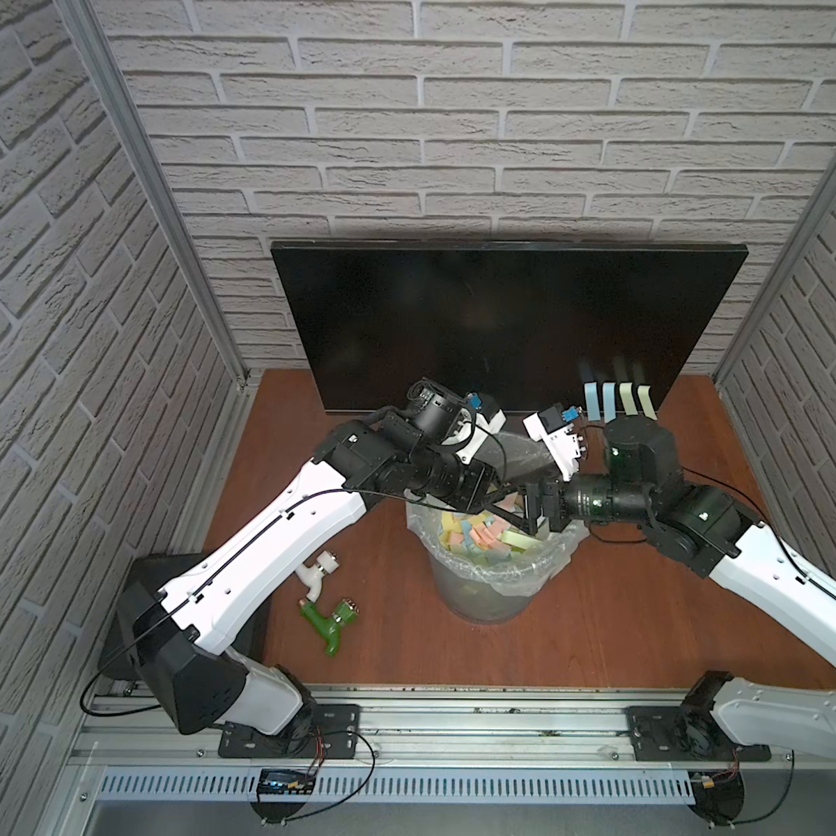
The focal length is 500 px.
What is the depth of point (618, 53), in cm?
75.3
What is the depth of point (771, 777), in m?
0.726
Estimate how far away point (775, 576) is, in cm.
46.2
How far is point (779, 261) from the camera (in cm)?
100.9
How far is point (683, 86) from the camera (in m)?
0.787
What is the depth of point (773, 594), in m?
0.462
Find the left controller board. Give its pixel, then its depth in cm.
(270, 781), 73.4 cm
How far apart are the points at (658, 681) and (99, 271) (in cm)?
108.2
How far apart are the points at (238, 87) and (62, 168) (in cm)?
28.4
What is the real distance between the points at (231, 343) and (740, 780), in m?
1.249
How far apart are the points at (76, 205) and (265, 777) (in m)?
0.867
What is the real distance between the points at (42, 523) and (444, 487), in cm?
54.1
